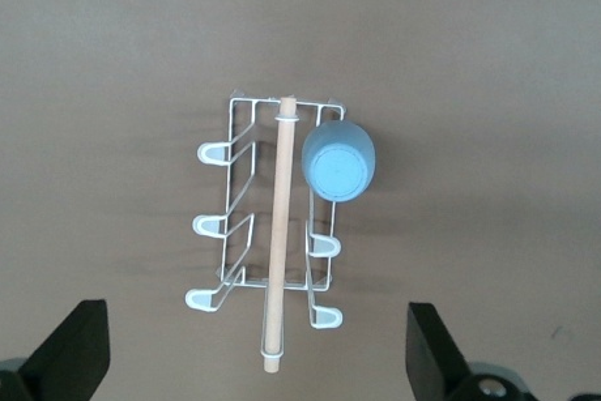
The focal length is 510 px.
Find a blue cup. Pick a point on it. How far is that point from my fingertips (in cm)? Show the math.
Where the fingertips would meet: at (257, 332), depth ≈ 16.4 cm
Blue cup: at (339, 152), depth ≈ 45.3 cm
Ahead = object depth - fingertip depth = 45.3 - 16.4 = 28.9 cm
Right of the fingertips ≈ 5.5 cm
Down from the fingertips ≈ -5.3 cm
Straight-line distance = √(ahead² + right² + down²) = √(28.9² + 5.5² + (-5.3)²) = 29.9 cm
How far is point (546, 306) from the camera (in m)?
0.637
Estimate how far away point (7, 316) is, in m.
0.638
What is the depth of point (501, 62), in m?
0.595
